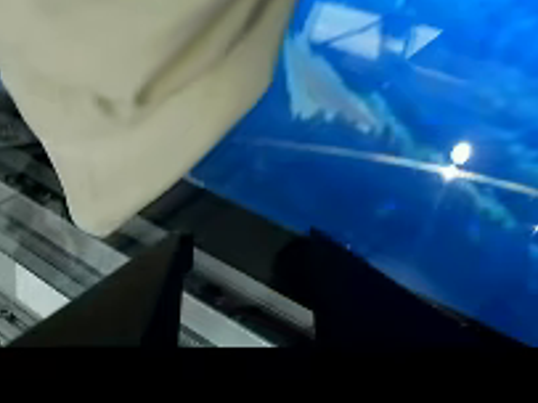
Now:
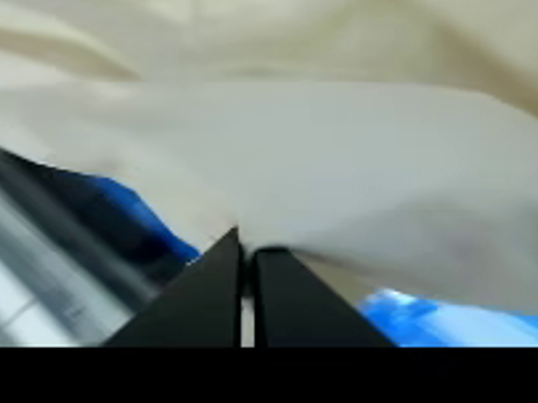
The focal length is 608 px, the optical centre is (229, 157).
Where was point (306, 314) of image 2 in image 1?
on the gripper
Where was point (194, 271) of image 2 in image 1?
on the gripper
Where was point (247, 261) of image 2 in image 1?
on the gripper
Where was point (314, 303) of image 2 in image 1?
on the gripper
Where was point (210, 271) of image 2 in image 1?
on the gripper
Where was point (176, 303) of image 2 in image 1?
on the gripper
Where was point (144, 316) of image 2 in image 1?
on the gripper
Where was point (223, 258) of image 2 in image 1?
on the gripper
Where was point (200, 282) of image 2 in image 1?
on the gripper
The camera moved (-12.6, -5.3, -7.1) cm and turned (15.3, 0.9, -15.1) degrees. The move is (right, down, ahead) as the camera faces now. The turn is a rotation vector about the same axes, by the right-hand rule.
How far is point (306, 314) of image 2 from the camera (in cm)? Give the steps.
Same point in image 1: it moves with the camera, so can't triangulate
Depth ≈ 11.4 cm
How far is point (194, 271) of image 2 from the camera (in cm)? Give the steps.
Same point in image 1: it moves with the camera, so can't triangulate
Depth ≈ 13.5 cm
